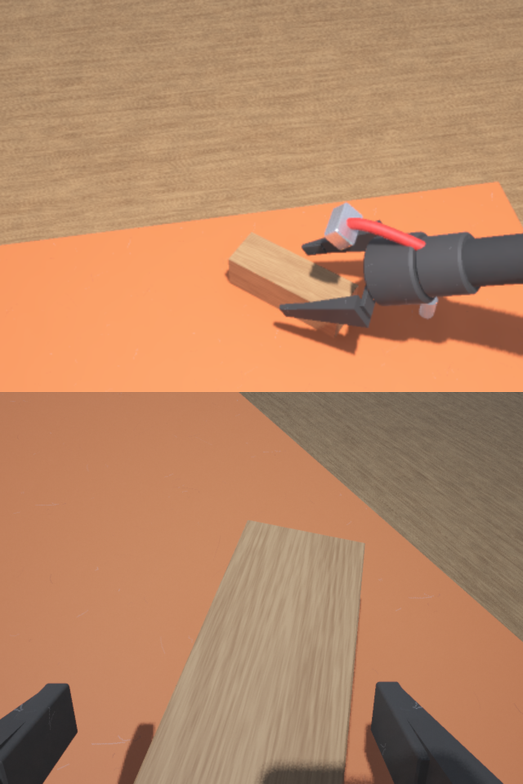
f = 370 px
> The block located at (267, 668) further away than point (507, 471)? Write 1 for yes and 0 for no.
0
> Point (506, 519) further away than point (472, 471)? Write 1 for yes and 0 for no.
0
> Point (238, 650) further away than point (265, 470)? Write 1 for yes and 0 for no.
0
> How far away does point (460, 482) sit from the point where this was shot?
2.04 m
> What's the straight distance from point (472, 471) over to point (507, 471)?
0.22 m
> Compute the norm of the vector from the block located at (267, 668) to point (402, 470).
2.23 m
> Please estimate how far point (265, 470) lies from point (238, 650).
0.21 m
